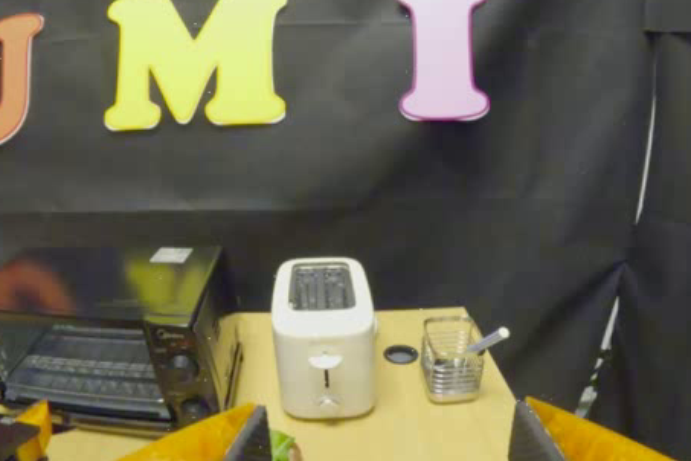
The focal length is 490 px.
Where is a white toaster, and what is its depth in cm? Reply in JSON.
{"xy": [325, 312], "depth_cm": 56.2}
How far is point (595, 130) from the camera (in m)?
0.889
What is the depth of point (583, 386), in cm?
107.2
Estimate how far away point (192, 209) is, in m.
0.891
